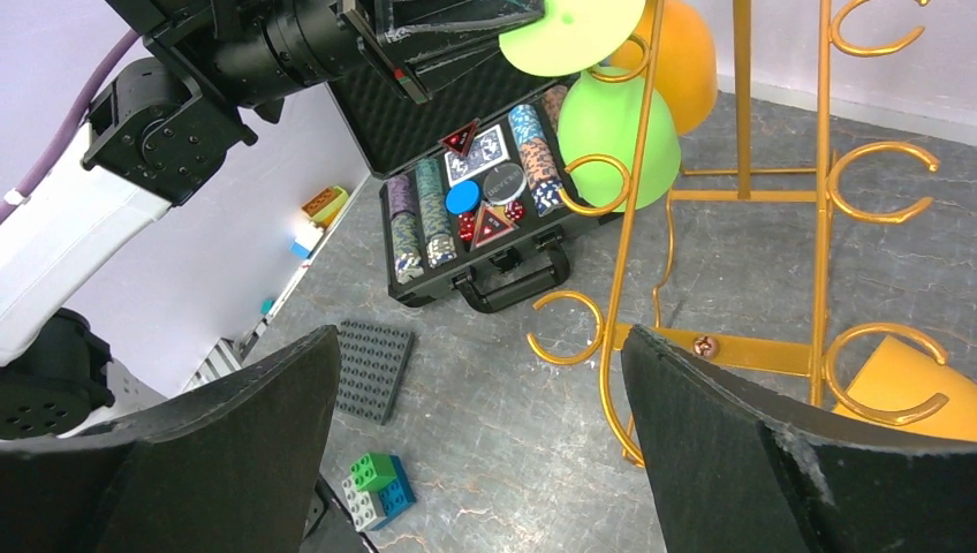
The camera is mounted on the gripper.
fingertips to the rack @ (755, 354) under 15 cm? yes
